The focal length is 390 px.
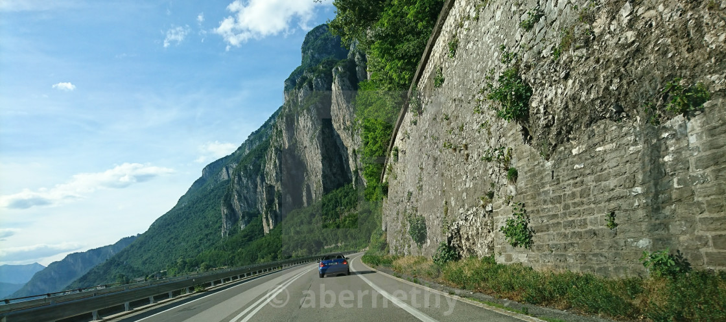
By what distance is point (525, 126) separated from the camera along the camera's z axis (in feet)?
34.2

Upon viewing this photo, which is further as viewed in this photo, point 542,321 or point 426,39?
point 426,39

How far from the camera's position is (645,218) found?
6.68 metres

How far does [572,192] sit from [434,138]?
39.6ft

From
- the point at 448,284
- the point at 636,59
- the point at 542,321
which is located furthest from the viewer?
the point at 448,284

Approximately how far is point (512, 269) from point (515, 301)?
1.69 meters

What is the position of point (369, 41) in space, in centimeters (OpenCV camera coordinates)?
(46, -899, 2952)

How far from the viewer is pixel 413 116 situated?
25297mm

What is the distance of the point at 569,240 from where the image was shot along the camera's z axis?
858 centimetres

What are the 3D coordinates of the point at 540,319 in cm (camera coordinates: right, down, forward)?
(276, 245, 611)

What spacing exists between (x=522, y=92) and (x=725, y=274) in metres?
6.08

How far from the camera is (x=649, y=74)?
679 centimetres

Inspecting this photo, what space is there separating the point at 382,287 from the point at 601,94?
8.59m

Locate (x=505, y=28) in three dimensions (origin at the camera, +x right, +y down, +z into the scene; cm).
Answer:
(439, -408, 1216)

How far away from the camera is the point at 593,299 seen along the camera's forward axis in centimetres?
605

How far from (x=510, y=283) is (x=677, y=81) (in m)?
4.76

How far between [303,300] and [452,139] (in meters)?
9.44

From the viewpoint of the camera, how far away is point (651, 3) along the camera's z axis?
682 centimetres

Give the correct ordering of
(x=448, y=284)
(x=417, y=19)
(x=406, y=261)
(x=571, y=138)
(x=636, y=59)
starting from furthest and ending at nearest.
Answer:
(x=417, y=19), (x=406, y=261), (x=448, y=284), (x=571, y=138), (x=636, y=59)

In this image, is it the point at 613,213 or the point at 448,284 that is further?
the point at 448,284

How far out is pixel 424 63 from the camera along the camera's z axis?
71.8ft

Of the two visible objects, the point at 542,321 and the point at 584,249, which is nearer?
the point at 542,321

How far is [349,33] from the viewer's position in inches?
1190
